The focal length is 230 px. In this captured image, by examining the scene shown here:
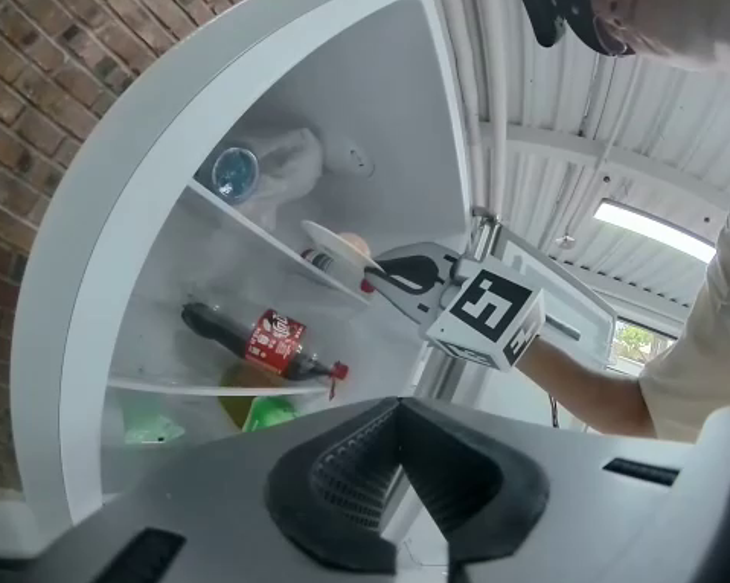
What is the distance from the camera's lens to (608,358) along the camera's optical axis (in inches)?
15.36

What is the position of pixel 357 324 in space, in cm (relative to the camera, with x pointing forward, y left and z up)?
(49.2, 1.7, -7.2)

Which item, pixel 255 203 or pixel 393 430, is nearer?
pixel 393 430

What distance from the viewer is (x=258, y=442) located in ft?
0.23

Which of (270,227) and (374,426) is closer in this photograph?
(374,426)

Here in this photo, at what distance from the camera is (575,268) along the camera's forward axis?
2.38m

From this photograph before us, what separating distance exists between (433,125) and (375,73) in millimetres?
98

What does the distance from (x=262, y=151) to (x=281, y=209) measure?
23.8 centimetres

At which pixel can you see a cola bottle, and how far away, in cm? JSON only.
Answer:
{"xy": [259, 340], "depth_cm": 37.1}

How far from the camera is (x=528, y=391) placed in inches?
14.83

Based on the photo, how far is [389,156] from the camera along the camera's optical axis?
0.34 meters

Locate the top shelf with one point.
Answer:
[252,235]

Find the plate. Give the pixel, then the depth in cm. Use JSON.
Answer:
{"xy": [331, 242], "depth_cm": 27.8}

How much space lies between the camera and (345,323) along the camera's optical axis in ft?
1.66

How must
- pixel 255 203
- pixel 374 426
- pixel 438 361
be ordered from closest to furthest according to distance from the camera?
pixel 374 426
pixel 255 203
pixel 438 361

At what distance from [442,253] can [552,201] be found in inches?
95.65

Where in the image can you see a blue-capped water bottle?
(236, 174)

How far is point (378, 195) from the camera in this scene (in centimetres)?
46.2

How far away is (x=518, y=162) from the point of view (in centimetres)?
156.8

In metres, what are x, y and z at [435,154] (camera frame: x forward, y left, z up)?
(0.297, -0.099, 0.204)

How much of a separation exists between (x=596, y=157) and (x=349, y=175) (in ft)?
6.02
